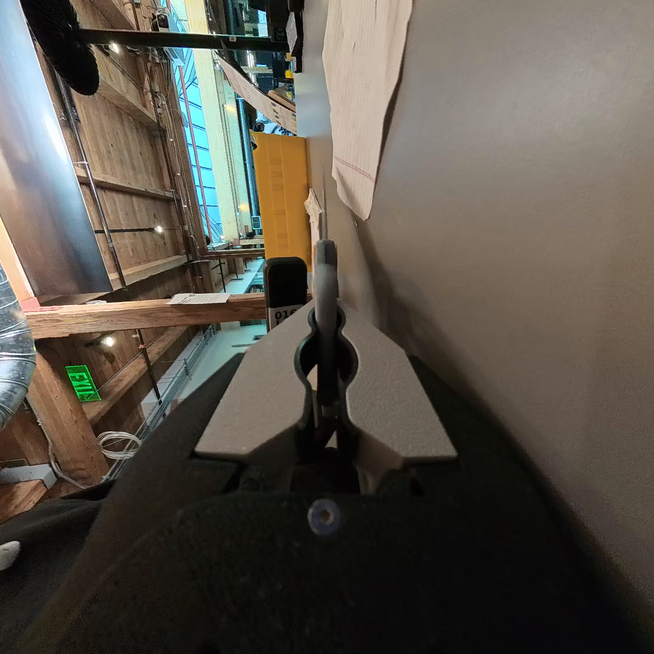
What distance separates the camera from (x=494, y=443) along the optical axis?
0.07m

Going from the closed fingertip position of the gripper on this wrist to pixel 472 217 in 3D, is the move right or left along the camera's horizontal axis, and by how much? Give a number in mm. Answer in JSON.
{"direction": "right", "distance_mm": 42}

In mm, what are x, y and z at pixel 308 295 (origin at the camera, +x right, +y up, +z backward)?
(-90, 158, -1361)

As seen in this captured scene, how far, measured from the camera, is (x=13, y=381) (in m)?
1.60

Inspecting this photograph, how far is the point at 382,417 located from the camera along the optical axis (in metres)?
0.07

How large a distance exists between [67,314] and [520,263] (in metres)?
2.65

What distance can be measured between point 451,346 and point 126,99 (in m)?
6.12

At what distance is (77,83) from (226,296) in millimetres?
1291

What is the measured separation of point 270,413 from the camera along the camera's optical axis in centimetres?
7.4

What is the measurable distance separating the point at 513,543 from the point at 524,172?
75 millimetres

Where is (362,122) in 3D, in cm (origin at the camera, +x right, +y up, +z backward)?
(2.2, 12.8, -17.2)

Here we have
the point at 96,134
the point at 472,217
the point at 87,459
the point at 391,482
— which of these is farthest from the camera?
the point at 96,134

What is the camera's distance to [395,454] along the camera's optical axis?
6.4 centimetres

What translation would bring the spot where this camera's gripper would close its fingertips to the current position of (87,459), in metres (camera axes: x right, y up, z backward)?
(-2.079, -1.166, -2.228)

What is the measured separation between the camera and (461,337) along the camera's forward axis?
8.9 centimetres

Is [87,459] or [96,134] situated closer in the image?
[87,459]

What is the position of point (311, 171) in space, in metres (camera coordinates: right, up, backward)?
(-0.028, 0.277, -0.487)

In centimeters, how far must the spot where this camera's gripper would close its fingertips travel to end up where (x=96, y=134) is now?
544.6

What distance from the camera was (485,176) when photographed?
0.239 ft

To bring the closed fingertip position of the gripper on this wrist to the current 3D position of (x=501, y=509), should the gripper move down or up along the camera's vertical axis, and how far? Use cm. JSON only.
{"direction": "down", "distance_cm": 5.1}

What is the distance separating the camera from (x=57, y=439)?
2231 millimetres

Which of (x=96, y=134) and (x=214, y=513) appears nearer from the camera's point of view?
(x=214, y=513)

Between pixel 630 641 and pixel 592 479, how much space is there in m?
0.03

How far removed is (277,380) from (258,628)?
53 mm

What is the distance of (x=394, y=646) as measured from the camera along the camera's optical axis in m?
0.04

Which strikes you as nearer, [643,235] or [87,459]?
[643,235]

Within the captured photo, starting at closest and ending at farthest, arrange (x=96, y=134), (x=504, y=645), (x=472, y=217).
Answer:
1. (x=504, y=645)
2. (x=472, y=217)
3. (x=96, y=134)
